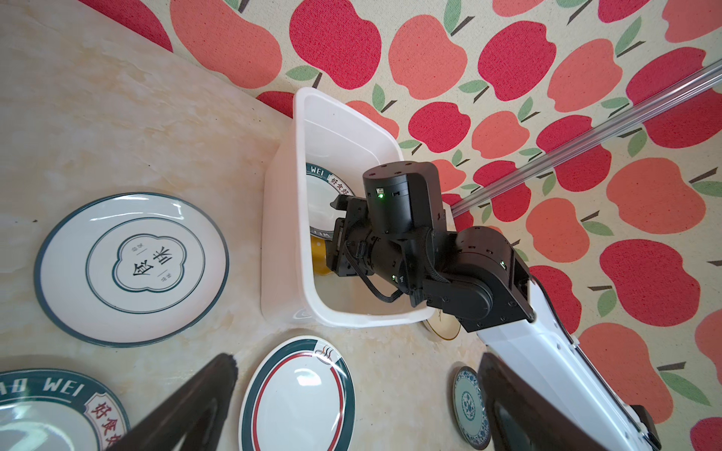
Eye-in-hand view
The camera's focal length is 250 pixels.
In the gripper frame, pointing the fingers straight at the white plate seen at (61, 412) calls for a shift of 0.274 metres to the left and 0.169 metres down.
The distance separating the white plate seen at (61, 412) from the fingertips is 0.332 metres.
